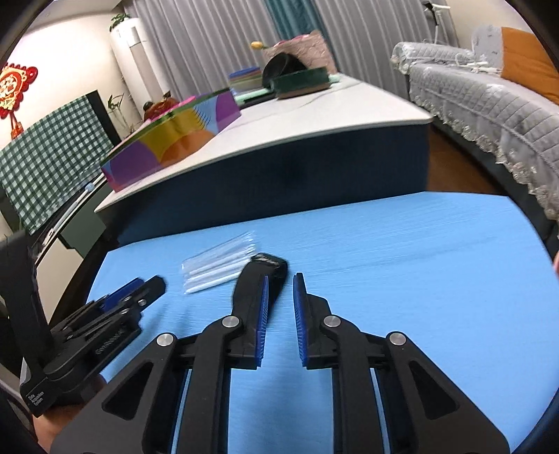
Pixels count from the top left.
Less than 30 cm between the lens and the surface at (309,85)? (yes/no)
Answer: no
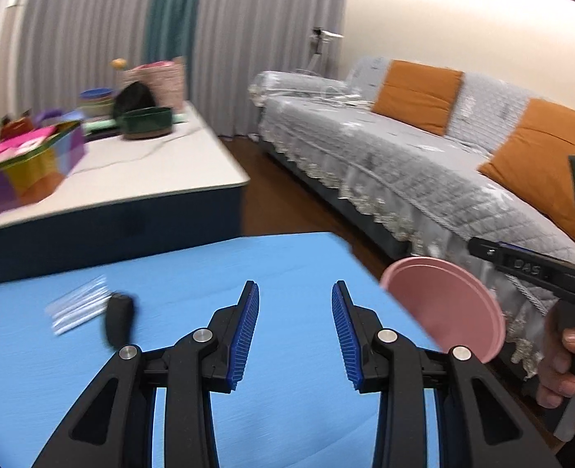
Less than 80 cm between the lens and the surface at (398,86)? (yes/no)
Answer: no
